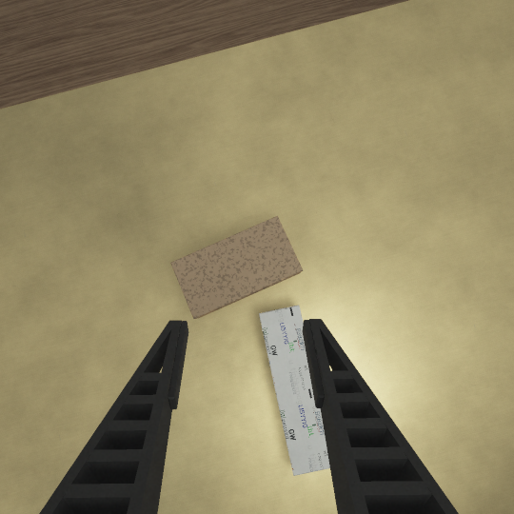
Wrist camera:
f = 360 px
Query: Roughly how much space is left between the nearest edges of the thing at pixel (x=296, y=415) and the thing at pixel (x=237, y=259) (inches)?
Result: Approximately 0.8 inches.
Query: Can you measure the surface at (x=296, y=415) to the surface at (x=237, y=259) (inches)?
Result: Approximately 6.3 inches.
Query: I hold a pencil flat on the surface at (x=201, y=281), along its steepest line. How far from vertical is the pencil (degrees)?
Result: Approximately 90 deg.
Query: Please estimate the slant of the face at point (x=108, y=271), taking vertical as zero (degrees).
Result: Approximately 90 deg.
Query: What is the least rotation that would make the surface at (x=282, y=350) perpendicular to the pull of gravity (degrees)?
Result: Approximately 0 deg.
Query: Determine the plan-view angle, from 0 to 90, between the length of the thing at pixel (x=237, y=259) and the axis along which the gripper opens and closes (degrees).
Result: Approximately 23 deg.
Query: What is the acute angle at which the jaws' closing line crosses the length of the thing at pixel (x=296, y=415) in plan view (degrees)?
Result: Approximately 79 deg.
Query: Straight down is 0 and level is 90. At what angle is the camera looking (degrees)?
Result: Approximately 8 deg.
